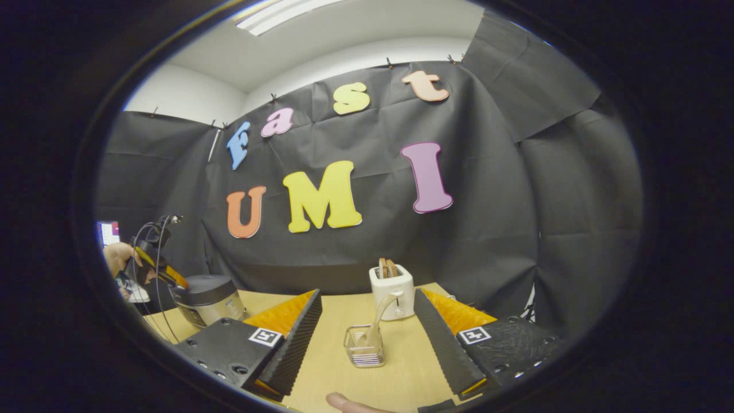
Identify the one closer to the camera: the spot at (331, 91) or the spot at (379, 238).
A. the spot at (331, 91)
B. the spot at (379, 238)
B
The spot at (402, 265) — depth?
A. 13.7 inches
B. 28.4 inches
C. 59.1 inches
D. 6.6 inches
B
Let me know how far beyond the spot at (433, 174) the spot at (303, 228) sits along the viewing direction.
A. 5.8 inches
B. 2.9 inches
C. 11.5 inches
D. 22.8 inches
A
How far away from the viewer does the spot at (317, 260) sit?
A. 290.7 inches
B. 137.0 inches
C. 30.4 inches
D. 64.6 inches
C
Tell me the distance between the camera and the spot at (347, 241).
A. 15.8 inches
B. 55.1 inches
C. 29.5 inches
C
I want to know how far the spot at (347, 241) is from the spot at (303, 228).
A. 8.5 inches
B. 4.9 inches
A
